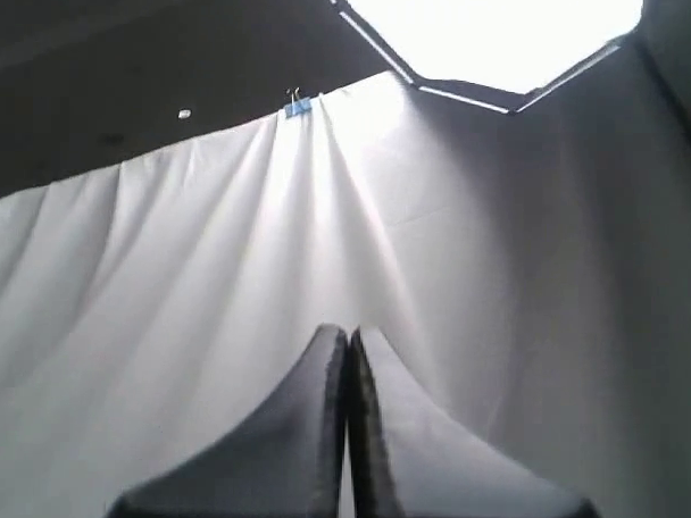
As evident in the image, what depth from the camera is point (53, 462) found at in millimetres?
725

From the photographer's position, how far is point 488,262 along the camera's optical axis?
0.702 metres

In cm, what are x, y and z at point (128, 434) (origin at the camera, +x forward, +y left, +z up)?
(71.4, 27.1, -21.9)

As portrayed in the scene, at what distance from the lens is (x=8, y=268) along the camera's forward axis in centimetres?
92.6

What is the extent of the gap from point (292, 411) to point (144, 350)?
739mm

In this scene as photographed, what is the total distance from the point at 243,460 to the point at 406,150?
735mm

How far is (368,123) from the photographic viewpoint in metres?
0.810

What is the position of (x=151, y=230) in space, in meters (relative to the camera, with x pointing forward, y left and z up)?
(0.856, 0.296, 0.045)

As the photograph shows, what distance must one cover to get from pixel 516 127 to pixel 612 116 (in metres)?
0.118

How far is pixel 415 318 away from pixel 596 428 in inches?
8.64

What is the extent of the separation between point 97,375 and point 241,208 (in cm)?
30.1

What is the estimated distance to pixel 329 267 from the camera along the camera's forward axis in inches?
28.64

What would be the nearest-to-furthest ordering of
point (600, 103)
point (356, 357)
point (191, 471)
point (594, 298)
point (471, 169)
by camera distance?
point (191, 471) < point (356, 357) < point (594, 298) < point (600, 103) < point (471, 169)

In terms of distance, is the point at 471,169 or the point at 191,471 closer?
the point at 191,471

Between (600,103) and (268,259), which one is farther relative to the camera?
(268,259)

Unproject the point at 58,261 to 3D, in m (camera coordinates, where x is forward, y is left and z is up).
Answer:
(0.892, 0.455, -0.004)

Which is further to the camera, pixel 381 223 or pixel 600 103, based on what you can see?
pixel 381 223

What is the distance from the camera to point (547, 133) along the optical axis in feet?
2.327

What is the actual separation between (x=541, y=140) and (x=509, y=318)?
23.2 cm

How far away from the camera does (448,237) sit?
0.721 m

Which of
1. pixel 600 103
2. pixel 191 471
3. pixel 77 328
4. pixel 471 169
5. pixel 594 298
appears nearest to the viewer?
pixel 191 471

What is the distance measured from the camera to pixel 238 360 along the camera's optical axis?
702 millimetres

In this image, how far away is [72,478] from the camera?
70.9cm
